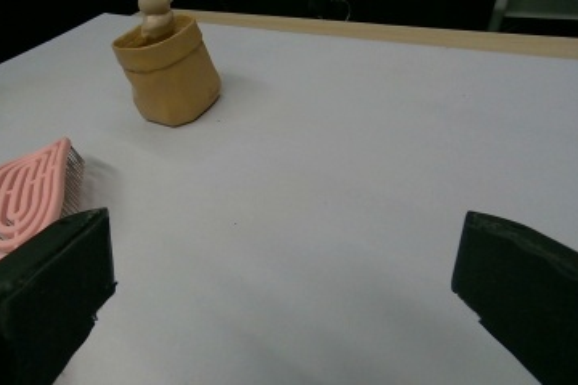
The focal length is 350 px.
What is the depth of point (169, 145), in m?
0.306
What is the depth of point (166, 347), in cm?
17.9
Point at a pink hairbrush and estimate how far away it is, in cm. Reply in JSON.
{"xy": [26, 196], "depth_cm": 23.4}
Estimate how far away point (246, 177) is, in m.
0.260
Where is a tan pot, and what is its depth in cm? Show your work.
Pixel: (170, 71)
Endpoints: (131, 87), (209, 56)
Size in pixels = sqrt((209 - 131)^2 + (87 - 56)^2) = 84 px
Actual size: about 7.4 cm
Distance from the camera = focal length * actual size / size in pixels = 350 * 7.4 / 84 = 30.8 cm
